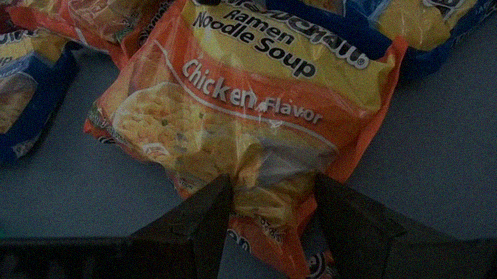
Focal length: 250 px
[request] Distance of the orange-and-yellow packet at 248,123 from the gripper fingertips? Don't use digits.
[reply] Thirty-one millimetres
